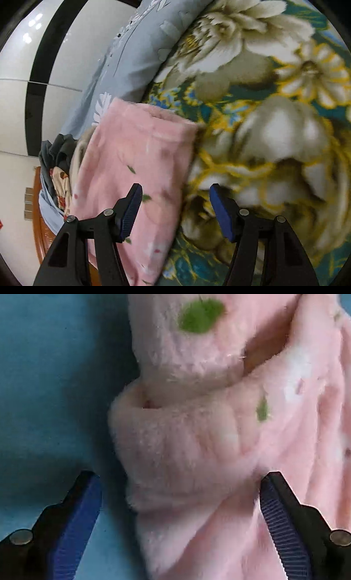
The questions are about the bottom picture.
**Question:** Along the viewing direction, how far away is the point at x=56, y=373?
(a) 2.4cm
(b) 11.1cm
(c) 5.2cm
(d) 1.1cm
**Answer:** b

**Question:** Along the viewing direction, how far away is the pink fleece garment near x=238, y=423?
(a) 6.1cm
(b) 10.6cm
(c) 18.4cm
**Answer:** b

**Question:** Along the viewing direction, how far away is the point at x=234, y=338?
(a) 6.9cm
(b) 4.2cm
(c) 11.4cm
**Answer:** c

